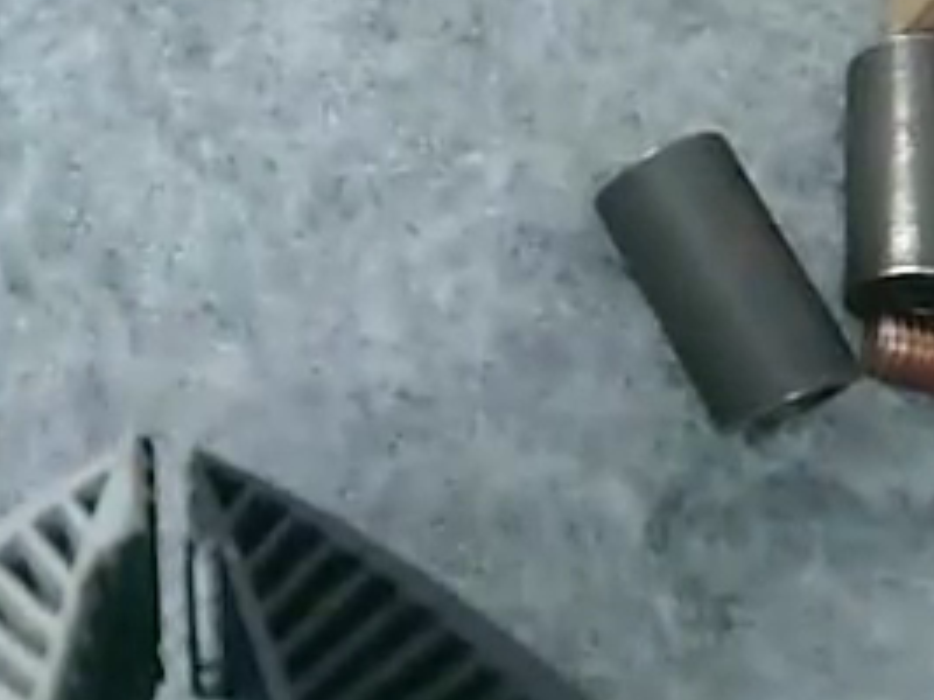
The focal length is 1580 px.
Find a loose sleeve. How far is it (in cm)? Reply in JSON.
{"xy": [722, 274], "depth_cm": 17.1}
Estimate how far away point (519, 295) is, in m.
0.19
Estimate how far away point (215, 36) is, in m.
0.20
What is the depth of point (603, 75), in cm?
20.1
